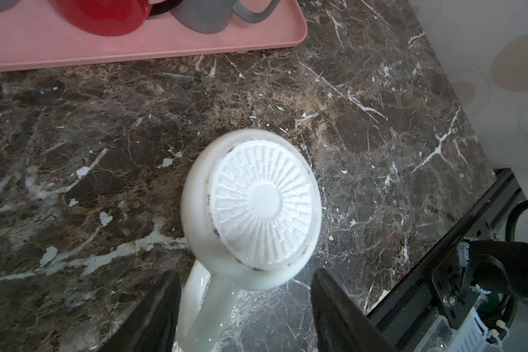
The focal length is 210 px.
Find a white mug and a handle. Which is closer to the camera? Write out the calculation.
White mug: pixel (251, 198), depth ≈ 12.4 cm
Handle: pixel (254, 18), depth ≈ 23.0 cm
Depths: 12.4 < 23.0
Closer: white mug
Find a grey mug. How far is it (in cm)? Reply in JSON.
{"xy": [205, 11], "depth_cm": 21.7}
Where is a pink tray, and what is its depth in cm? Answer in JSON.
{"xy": [26, 37], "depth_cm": 17.5}
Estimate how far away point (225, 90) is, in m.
0.240
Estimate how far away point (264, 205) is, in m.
0.126
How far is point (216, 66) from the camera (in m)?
0.243
